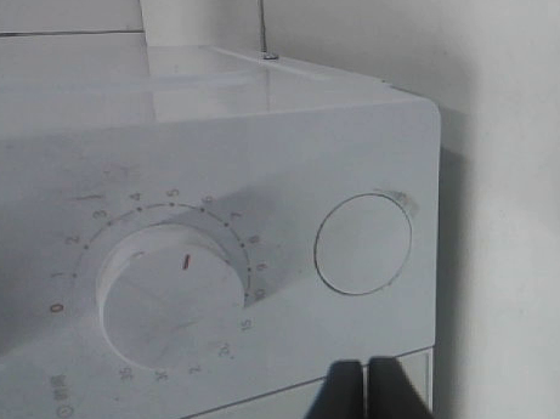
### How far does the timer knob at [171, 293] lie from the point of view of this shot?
16 cm

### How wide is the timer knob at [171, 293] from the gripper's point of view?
4 cm

